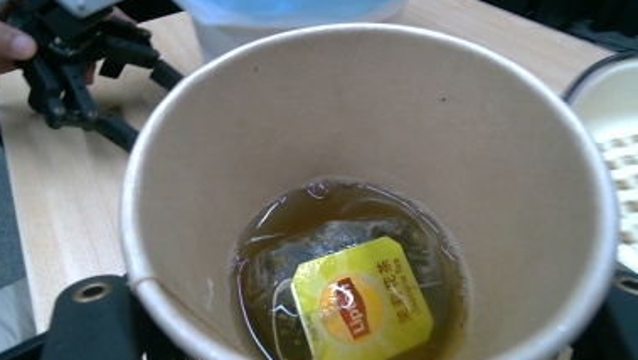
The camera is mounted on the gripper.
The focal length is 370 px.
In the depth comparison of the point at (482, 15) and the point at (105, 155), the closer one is the point at (105, 155).
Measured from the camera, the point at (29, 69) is 10.7 in away.
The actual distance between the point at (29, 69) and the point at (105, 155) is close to 3.3 in.
